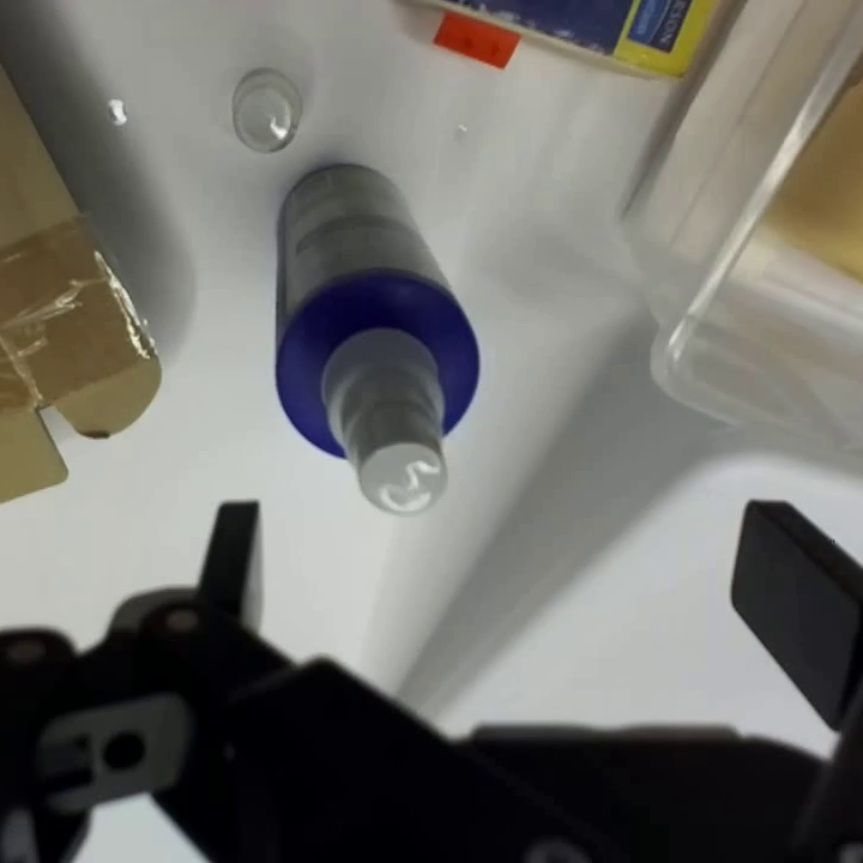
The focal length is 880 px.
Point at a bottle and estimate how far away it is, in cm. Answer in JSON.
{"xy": [374, 331], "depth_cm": 20.4}
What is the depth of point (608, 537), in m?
0.295
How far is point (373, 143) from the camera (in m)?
0.320
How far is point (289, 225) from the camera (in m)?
0.294
